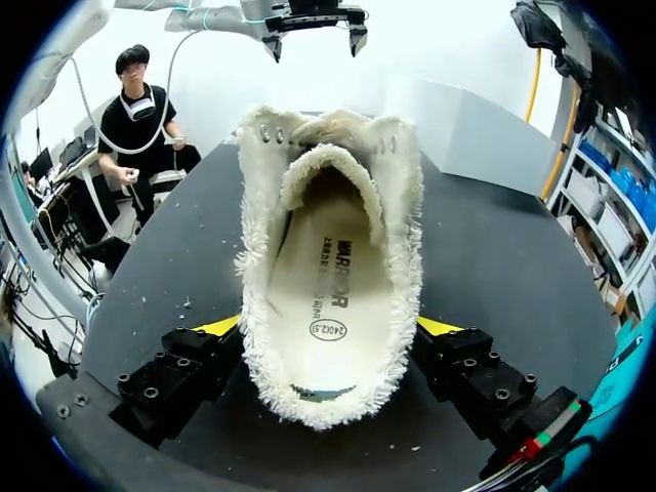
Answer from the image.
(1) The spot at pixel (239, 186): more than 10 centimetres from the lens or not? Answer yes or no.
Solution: yes
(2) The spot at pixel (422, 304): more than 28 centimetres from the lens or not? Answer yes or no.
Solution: no
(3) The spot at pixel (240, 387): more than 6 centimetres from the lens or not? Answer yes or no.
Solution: yes
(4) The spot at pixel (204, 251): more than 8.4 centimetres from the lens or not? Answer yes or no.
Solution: yes
